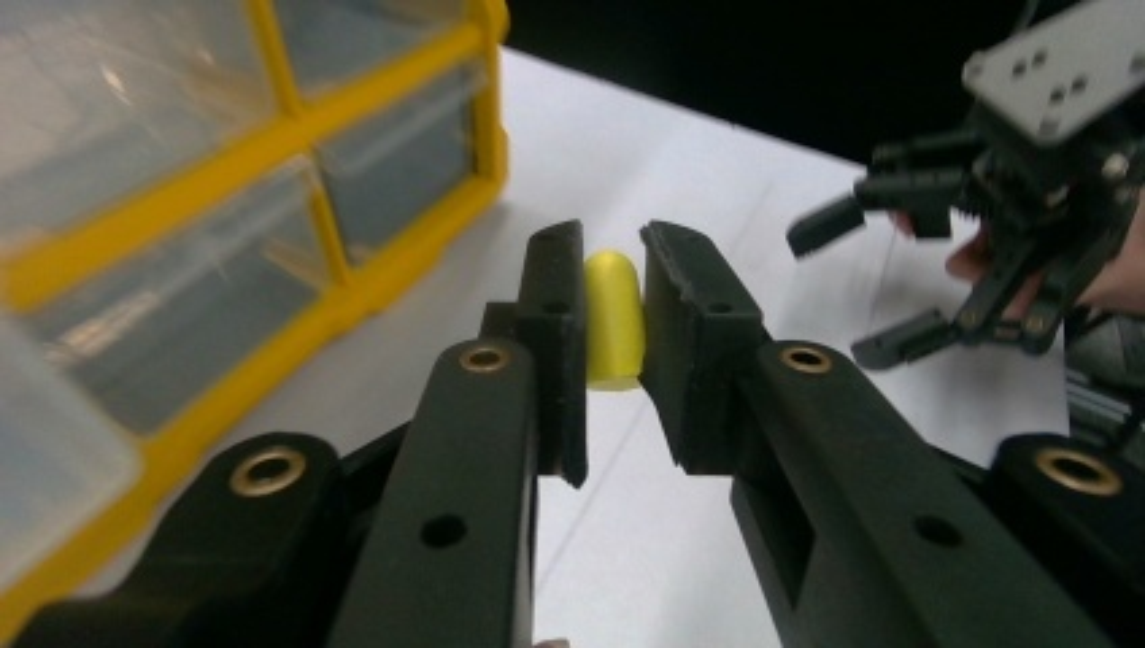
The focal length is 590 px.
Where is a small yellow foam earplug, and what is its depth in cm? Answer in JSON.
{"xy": [608, 274], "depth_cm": 9.9}
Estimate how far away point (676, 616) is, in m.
0.232
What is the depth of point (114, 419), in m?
0.221
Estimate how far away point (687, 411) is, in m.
0.086
